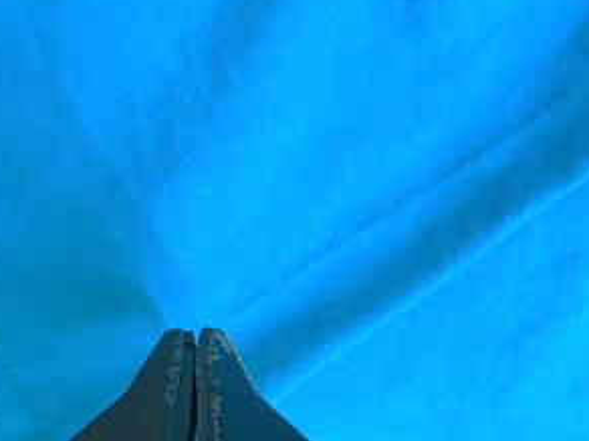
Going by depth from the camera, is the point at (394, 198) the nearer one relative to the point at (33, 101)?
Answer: Nope.
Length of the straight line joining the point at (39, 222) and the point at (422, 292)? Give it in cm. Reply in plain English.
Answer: My estimate is 8.5 centimeters.
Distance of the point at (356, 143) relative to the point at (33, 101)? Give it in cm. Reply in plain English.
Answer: Best guess: 6.5 centimeters.
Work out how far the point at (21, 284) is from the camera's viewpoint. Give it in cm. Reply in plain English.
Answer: Roughly 15.0 centimeters.
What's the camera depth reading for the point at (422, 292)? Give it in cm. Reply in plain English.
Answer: The camera is 17.9 centimeters from the point at (422, 292).
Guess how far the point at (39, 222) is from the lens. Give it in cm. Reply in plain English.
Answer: I'd say 14.9 centimeters.
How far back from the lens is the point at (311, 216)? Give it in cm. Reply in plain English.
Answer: 16.6 centimeters or so.
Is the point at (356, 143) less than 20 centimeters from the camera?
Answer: Yep.
